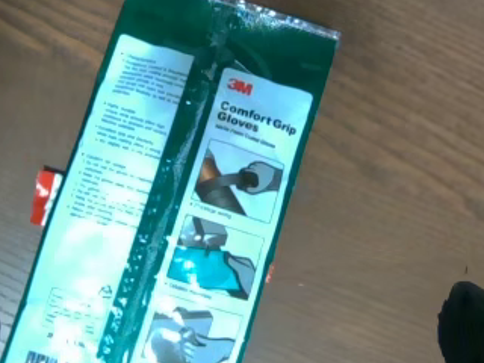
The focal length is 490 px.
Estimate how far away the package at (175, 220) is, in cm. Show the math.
Physical size ~ 13.3 cm
Edges: (62, 185), (272, 251)
Size in the image = sqrt((272 - 62)**2 + (251 - 185)**2) = 220 px
Depth = focal length * physical size / size in the image = 490 * 13.3 / 220 = 29.6 cm
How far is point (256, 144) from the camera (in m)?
0.304
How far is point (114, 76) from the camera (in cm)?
30.6
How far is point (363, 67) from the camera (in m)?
0.345
